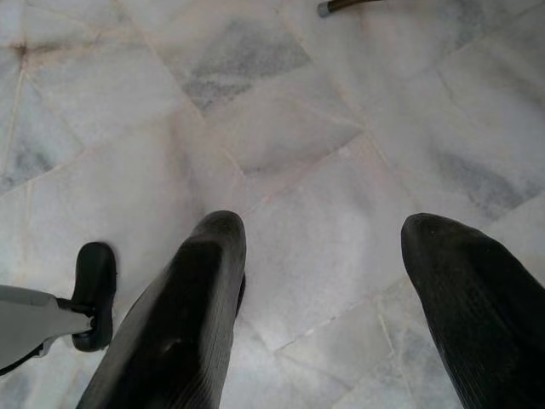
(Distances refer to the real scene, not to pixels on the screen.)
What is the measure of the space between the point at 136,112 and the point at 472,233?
722 millimetres

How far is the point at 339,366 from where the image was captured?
633 millimetres

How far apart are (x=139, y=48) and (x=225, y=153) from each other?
0.962ft

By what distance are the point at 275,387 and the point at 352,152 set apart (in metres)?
0.468

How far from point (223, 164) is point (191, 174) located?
0.220ft

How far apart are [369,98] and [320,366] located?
53.0 cm

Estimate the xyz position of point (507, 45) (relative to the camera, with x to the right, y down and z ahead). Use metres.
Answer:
(0.507, -0.339, 0.740)

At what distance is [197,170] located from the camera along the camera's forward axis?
2.223 ft

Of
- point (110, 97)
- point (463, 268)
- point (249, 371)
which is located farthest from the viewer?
point (110, 97)

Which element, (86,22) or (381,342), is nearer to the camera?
(381,342)

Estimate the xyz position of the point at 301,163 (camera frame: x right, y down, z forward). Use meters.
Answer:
(0.055, -0.075, 0.676)

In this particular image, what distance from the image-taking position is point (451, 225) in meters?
0.084

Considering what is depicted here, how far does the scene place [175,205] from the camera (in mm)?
669

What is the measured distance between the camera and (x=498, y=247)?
0.072m

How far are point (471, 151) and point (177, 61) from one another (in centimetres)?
62.5

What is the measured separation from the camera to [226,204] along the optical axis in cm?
66.7

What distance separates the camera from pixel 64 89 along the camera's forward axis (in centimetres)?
70.1

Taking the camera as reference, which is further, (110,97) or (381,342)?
(110,97)

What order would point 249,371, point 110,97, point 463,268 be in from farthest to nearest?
point 110,97 → point 249,371 → point 463,268

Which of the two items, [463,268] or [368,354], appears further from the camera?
[368,354]

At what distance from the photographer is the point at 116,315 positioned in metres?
0.645

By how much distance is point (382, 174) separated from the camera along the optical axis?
0.672 m

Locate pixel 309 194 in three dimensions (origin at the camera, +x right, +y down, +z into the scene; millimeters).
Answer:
(69, -13, 668)
